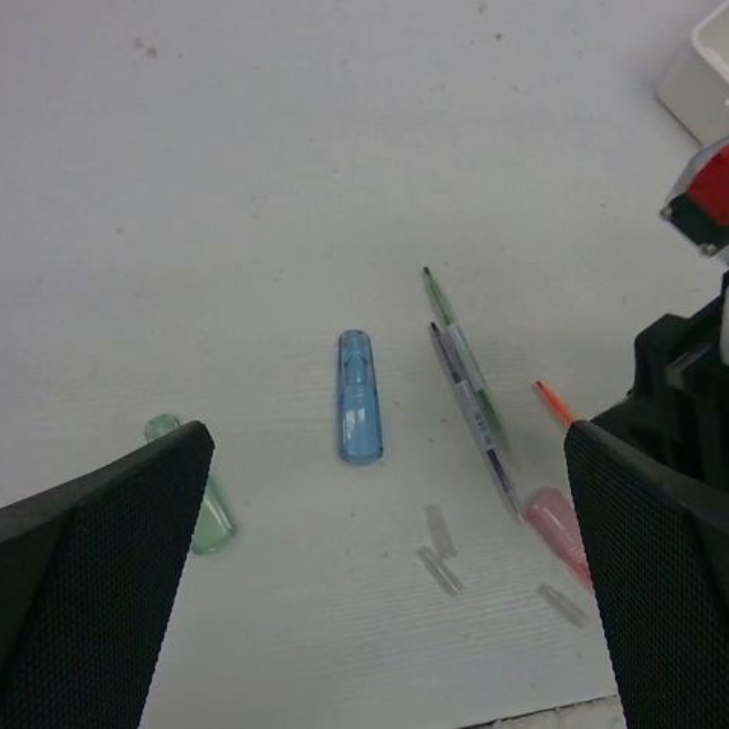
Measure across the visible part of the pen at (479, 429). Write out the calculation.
Physical span ≈ 14.4 cm
Endpoints: (432, 322), (520, 520)
Span in the image = √((520 − 432)² + (520 − 322)²) = 217 px
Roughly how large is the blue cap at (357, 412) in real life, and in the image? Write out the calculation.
Physical span ≈ 8.5 cm
Endpoints: (351, 330), (362, 463)
Span in the image = √((362 − 351)² + (463 − 330)²) = 133 px
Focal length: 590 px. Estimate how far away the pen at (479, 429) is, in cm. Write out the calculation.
Depth = focal length × physical span ÷ span in the image = 590 × 14.4 ÷ 217 = 39.2 cm
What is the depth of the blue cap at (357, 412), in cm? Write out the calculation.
Depth = focal length × physical span ÷ span in the image = 590 × 8.5 ÷ 133 = 37.7 cm
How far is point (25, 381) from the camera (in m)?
0.34
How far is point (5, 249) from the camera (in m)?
0.35
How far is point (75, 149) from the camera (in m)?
0.38
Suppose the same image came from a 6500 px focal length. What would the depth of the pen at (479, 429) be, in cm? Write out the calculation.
Depth = focal length × physical span ÷ span in the image = 6500 × 14.4 ÷ 217 = 431.3 cm
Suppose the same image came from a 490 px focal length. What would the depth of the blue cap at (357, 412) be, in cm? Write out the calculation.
Depth = focal length × physical span ÷ span in the image = 490 × 8.5 ÷ 133 = 31.3 cm
